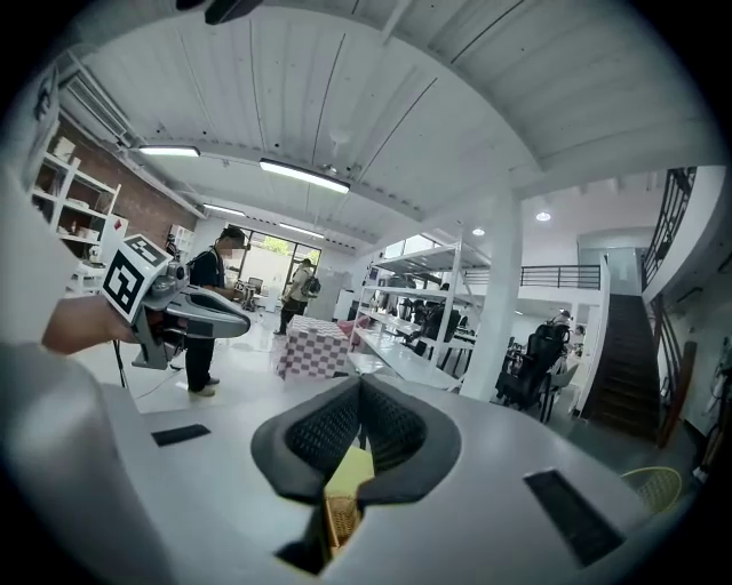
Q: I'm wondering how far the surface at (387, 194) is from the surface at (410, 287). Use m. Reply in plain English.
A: approx 1.51 m
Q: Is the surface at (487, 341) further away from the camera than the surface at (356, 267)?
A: No
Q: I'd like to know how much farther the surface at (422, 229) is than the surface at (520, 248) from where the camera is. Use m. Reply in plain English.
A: by 1.60 m
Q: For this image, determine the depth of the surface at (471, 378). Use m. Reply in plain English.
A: About 1.32 m.
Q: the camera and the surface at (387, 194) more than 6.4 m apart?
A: No
